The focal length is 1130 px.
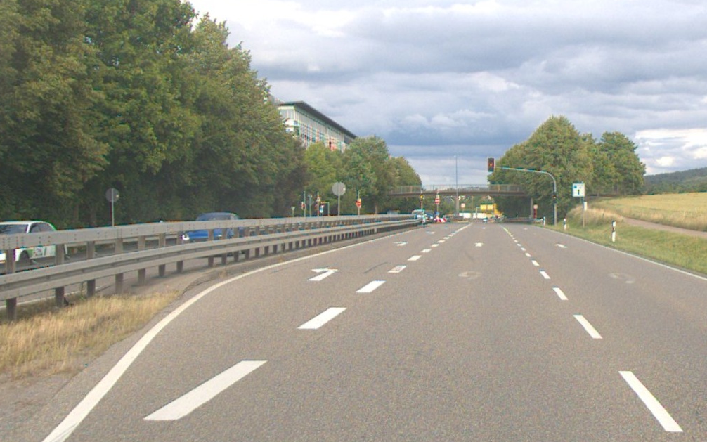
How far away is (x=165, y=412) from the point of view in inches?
342

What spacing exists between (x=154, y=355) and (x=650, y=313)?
793 centimetres

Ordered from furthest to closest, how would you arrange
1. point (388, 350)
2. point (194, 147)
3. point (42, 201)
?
point (194, 147)
point (42, 201)
point (388, 350)

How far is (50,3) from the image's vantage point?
43.1 meters

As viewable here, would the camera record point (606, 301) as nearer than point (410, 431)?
No

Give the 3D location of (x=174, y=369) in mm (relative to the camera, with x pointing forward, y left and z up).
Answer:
(11095, 1686, -1341)

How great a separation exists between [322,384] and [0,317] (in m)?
7.97

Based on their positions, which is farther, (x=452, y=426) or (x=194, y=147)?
(x=194, y=147)

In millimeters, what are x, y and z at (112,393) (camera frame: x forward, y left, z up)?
(9670, 1973, -1351)

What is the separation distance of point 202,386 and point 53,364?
9.22ft

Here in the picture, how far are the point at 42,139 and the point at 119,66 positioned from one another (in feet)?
45.1

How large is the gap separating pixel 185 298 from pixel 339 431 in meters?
12.5

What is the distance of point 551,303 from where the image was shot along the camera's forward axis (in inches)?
726

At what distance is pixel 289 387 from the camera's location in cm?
981

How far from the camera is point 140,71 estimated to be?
174 feet

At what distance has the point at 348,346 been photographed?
12.7 meters

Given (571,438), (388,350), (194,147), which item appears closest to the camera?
(571,438)

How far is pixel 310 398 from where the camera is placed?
9187mm

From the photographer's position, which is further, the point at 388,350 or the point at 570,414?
the point at 388,350

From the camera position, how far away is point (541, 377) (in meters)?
10.2

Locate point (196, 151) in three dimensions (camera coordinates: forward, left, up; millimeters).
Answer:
(63480, 8494, 3638)

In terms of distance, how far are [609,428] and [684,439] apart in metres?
0.58

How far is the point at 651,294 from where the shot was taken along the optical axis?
20405mm
